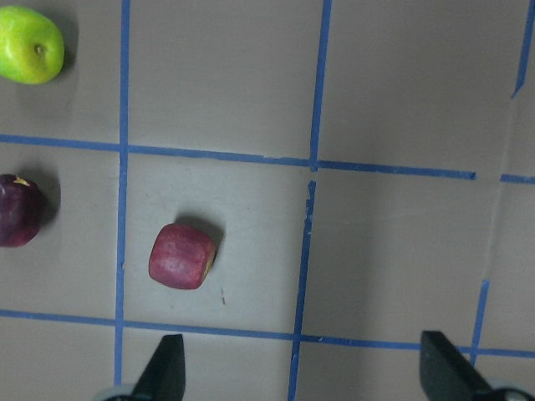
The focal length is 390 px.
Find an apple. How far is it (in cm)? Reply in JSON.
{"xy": [182, 254], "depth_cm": 44.1}
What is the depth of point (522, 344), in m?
0.513
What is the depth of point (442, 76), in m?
0.449
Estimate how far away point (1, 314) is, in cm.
53.9
